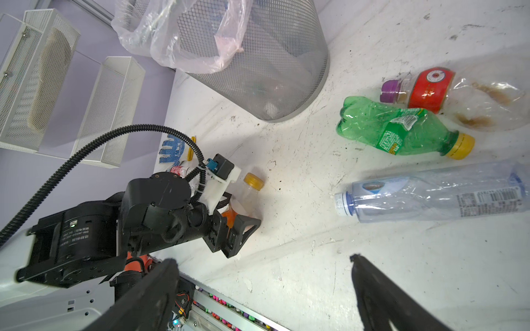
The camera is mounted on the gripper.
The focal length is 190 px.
(1) Estimate the sideways and vertical offset of the green bottle at (400, 131) from the gripper's line of sight. [centimeters]
Solution: 19 cm right, 1 cm up.
(2) Depth to the green bottle at (400, 131), please. [centimeters]
Solution: 26 cm.
